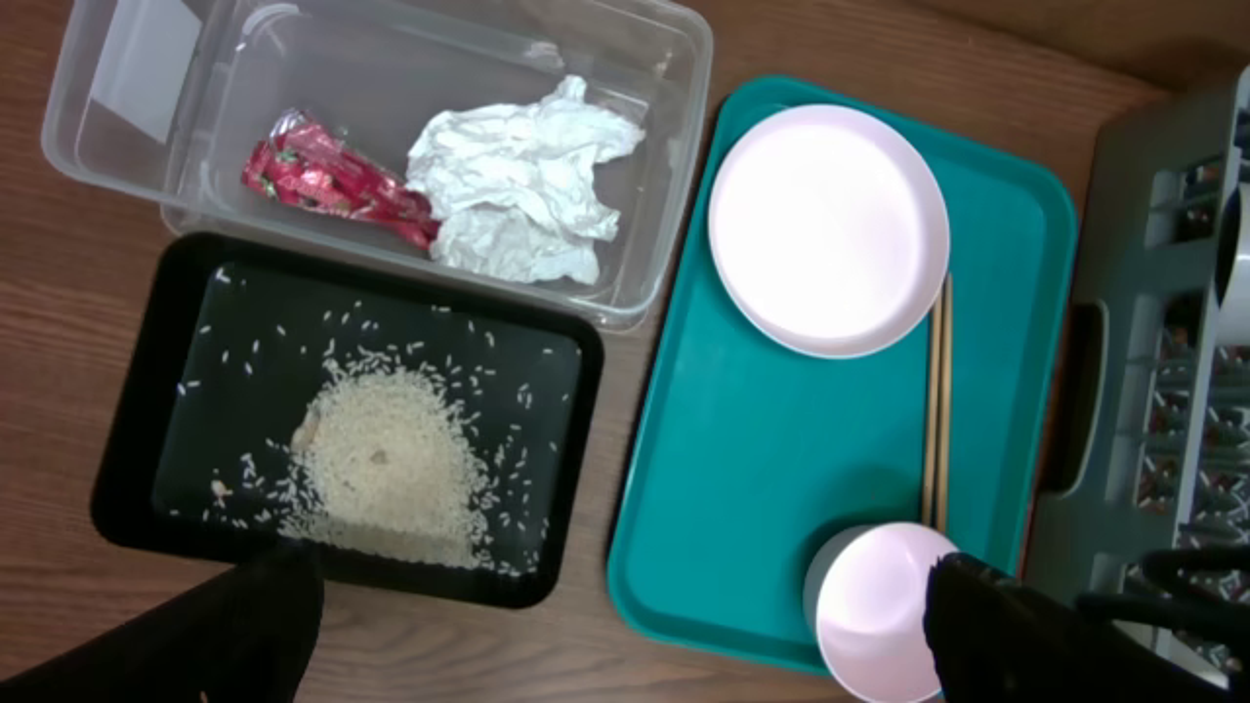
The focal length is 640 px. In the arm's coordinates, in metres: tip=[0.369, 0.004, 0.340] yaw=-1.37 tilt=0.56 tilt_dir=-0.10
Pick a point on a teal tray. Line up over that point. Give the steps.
Teal tray: pixel (778, 448)
Where the gripper would land: (530, 441)
Error right in the picture ≈ 0.179 m
Error up in the picture ≈ -0.006 m
Picture right, in the arm's axes = (cos(yaw), sin(yaw)) = (cos(-1.37), sin(-1.37)) = (0.199, -0.980)
Picture up, in the arm's axes = (-sin(yaw), cos(yaw)) = (0.980, 0.199)
Move = error right × picture right + error up × picture up = 0.179 × (0.199, -0.980) + (-0.006) × (0.980, 0.199) = (0.030, -0.177) m
Goal = tip + move = (0.369, 0.004) + (0.030, -0.177) = (0.399, -0.173) m
Length of the move = √(0.030² + (-0.177)²) = 0.180 m
Lined up to begin with (within 0.02 m)? 0.180 ≥ 0.02, so no
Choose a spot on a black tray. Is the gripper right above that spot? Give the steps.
Black tray: pixel (237, 286)
Where the gripper would land: (530, 441)
Error right in the picture ≈ -0.191 m
Error up in the picture ≈ 0.100 m
Picture right, in the arm's axes = (cos(yaw), sin(yaw)) = (cos(-1.37), sin(-1.37)) = (0.199, -0.980)
Picture up, in the arm's axes = (-sin(yaw), cos(yaw)) = (0.980, 0.199)
Move = error right × picture right + error up × picture up = -0.191 × (0.199, -0.980) + 0.100 × (0.980, 0.199) = (0.060, 0.207) m
Goal = tip + move = (0.369, 0.004) + (0.060, 0.207) = (0.429, 0.211) m
Length of the move = √(0.060² + 0.207²) = 0.216 m
Lined up (within 0.02 m)? 0.216 ≥ 0.02, so no
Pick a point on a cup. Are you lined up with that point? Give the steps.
Cup: pixel (866, 584)
Where the gripper would land: (530, 441)
Error right in the picture ≈ 0.240 m
Error up in the picture ≈ -0.103 m
Picture right, in the arm's axes = (cos(yaw), sin(yaw)) = (cos(-1.37), sin(-1.37)) = (0.199, -0.980)
Picture up, in the arm's axes = (-sin(yaw), cos(yaw)) = (0.980, 0.199)
Move = error right × picture right + error up × picture up = 0.240 × (0.199, -0.980) + (-0.103) × (0.980, 0.199) = (-0.053, -0.256) m
Goal = tip + move = (0.369, 0.004) + (-0.053, -0.256) = (0.316, -0.252) m
Length of the move = √((-0.053)² + (-0.256)²) = 0.261 m
Lined up (within 0.02 m)? 0.261 ≥ 0.02, so no
